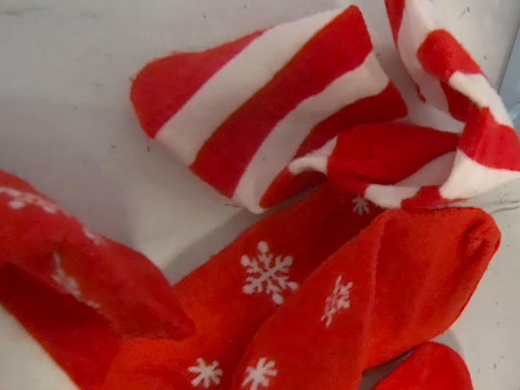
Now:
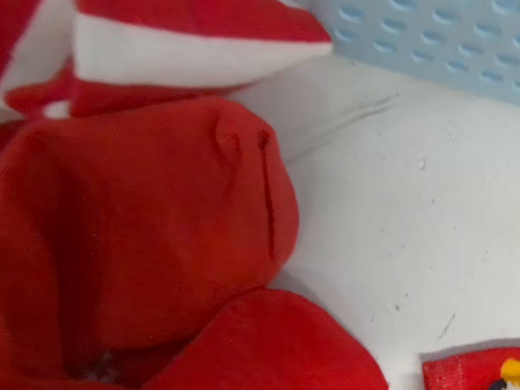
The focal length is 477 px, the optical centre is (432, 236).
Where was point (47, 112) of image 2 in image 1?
[369, 190]
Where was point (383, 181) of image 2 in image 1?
[504, 265]
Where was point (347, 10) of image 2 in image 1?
out of view
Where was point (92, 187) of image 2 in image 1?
[396, 263]
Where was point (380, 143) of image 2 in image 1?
[508, 234]
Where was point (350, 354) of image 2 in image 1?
out of view
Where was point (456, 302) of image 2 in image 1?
out of view
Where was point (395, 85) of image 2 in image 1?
out of view
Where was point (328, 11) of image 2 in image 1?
out of view
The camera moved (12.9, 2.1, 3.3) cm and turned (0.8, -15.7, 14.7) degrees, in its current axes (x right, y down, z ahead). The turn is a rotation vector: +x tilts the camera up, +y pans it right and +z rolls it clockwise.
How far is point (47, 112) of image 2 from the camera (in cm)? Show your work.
Same point in image 1: (369, 190)
Lens distortion: small, but non-square pixels can throw off triangulation
Depth ≈ 13.1 cm
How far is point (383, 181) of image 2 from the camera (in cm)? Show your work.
Same point in image 1: (504, 265)
Lens distortion: small
With the camera's turn undone = (504, 265) rotated by (-0.8, 15.7, -14.7) degrees = (652, 236)
Parallax in x = 652 − 383 = 269 px
Pixels from centre = 652 − 432 = 220 px
Depth = (focal length × move right − pixels from centre × move ahead) ÷ parallax = (477 × 12.9 − 220 × 3.3) ÷ 269 = (6153.3 − 726) ÷ 269 = 5427.3 ÷ 269 = 20.2 cm
